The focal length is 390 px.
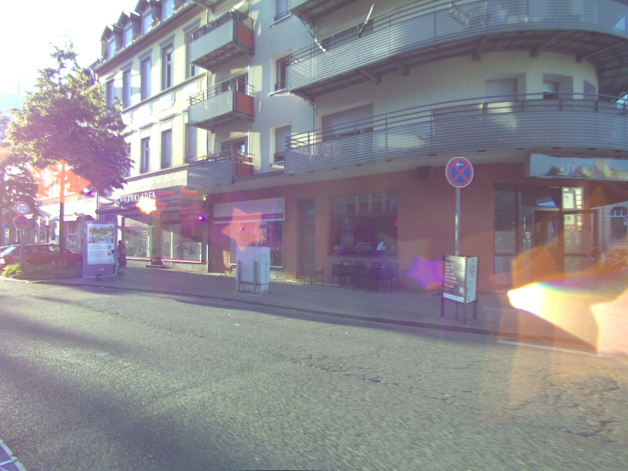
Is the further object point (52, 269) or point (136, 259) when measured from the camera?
point (136, 259)

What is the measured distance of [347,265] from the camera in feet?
42.3

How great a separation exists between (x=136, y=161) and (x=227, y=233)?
977 centimetres

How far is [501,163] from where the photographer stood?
11.6m

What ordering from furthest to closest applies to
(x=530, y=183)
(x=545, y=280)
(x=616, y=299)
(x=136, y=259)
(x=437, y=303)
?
(x=136, y=259) → (x=545, y=280) → (x=530, y=183) → (x=616, y=299) → (x=437, y=303)

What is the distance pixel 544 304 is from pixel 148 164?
68.8 feet

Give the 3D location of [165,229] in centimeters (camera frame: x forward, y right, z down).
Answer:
(2097, -817, -32)

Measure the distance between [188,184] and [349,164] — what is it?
10.8m

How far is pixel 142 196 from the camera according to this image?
19969 mm

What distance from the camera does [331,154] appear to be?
41.1ft

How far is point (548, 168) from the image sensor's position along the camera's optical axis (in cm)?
1045

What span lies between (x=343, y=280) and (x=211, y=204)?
26.7ft

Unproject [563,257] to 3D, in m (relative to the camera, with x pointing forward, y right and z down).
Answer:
(12.27, 7.38, 0.64)

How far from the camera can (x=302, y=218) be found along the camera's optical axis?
609 inches

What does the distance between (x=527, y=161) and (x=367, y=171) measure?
4.46 meters

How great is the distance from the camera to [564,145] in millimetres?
10351

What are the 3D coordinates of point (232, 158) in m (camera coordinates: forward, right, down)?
(15.81, -3.37, -3.05)

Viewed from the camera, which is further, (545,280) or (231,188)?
(231,188)

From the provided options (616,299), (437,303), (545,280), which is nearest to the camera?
(437,303)

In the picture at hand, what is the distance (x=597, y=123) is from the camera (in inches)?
408

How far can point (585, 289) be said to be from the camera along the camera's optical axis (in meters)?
11.6

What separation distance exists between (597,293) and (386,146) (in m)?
7.10

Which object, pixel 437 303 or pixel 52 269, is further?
pixel 52 269
